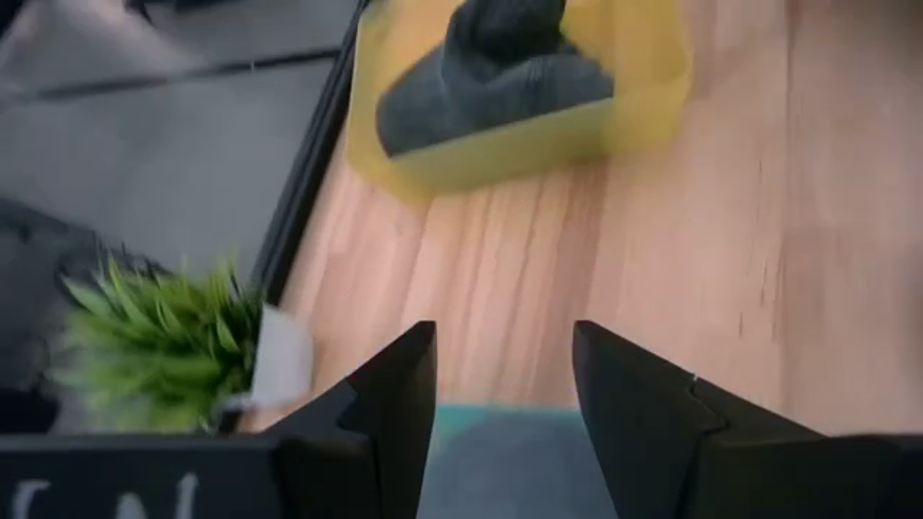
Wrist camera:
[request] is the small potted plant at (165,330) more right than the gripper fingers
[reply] No
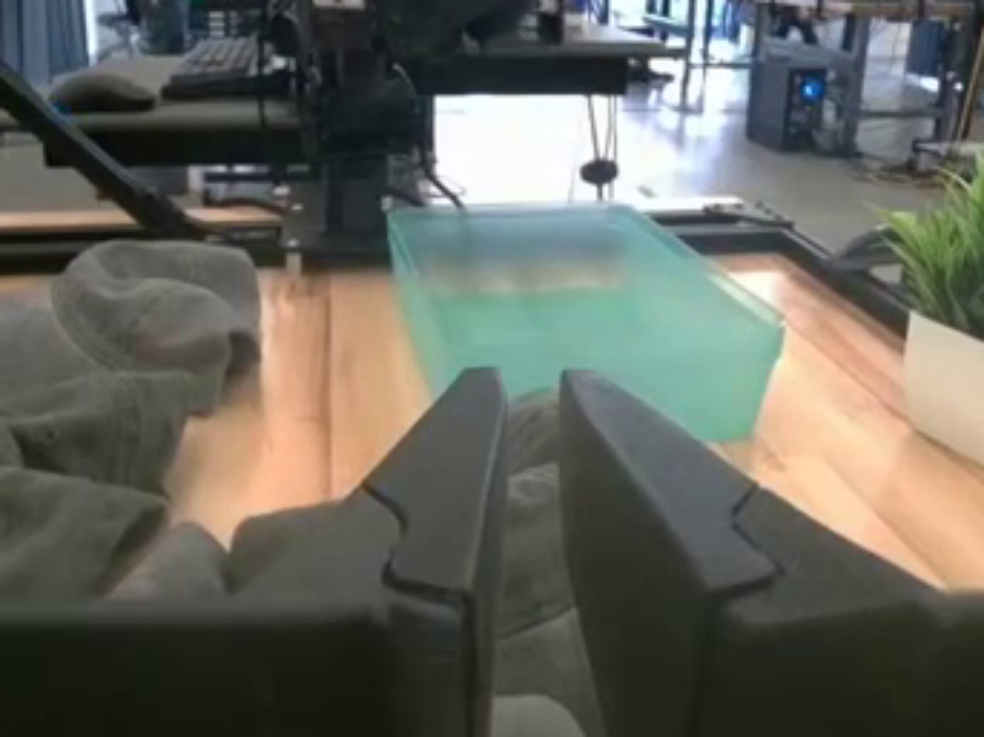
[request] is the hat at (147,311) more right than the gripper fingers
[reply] No
